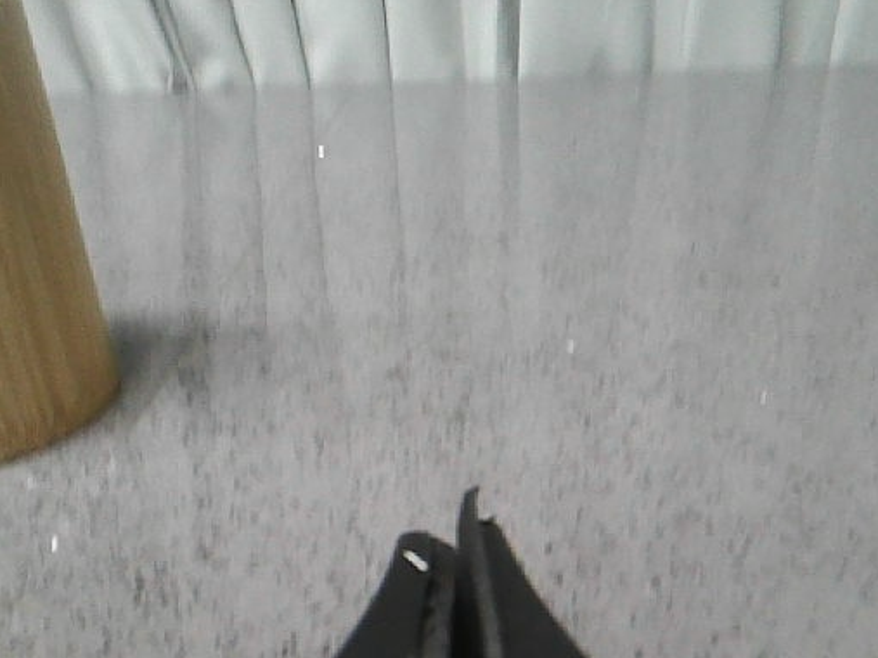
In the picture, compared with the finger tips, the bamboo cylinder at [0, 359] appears higher.
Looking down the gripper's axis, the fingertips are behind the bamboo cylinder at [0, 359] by 14.1 centimetres.
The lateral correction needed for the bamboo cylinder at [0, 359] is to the left.
